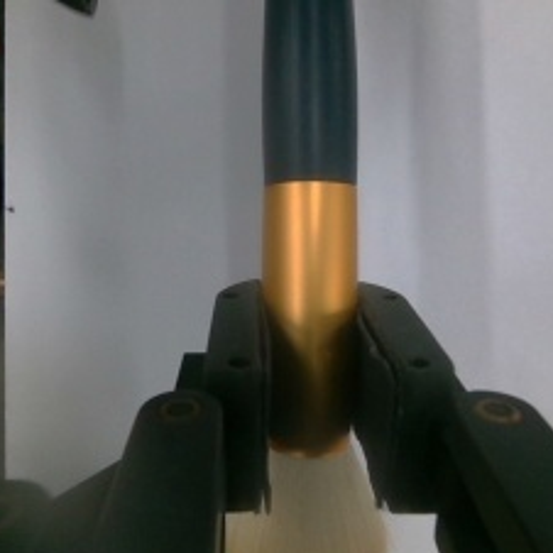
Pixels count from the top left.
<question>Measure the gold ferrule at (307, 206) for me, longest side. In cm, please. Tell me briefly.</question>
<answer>A ruler laid along the gold ferrule at (307, 206) would read about 4.0 cm.</answer>
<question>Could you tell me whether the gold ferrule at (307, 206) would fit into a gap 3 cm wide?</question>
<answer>yep</answer>
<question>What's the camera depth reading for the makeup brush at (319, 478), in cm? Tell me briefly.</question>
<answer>Seen from the camera, the makeup brush at (319, 478) lies at a depth of 8.0 cm.</answer>
